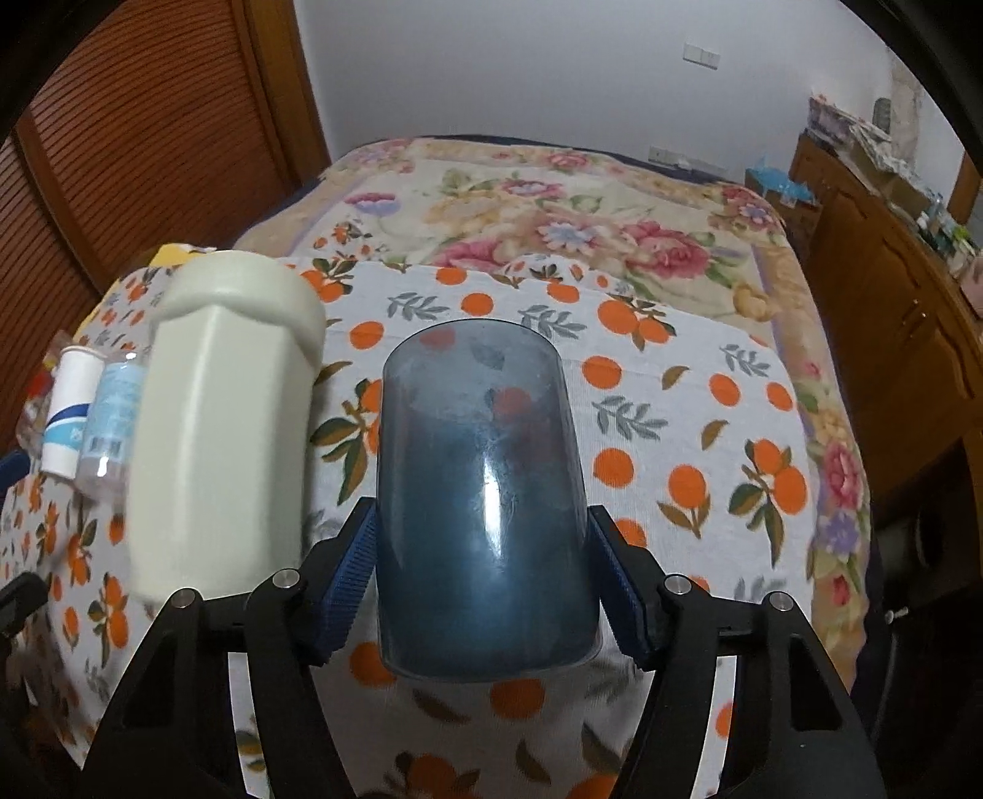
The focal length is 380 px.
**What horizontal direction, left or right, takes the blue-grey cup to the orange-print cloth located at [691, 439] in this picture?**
right

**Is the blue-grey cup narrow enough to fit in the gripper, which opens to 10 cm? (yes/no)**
yes

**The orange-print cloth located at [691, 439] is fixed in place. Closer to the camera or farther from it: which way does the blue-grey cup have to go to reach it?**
farther

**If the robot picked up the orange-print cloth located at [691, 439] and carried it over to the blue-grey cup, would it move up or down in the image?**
down

